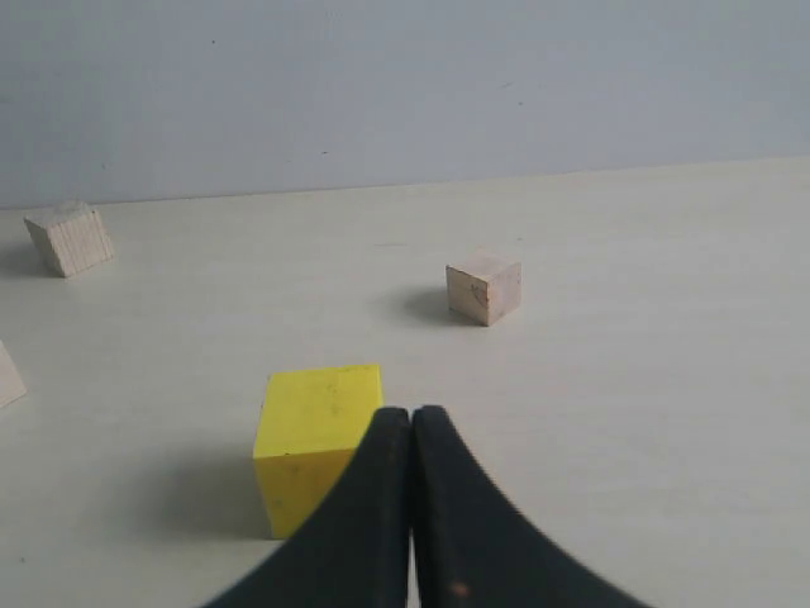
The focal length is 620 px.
open gripper how much for the tiny wood cube @ (485, 288), in inches? 2.2 inches
Length of the straight line joining the yellow cube @ (314, 438) and the smaller pale wood cube @ (68, 238), in inches? 15.5 inches
How far is the smaller pale wood cube @ (68, 238) from me, looking through this camera, in inches? 22.3 inches
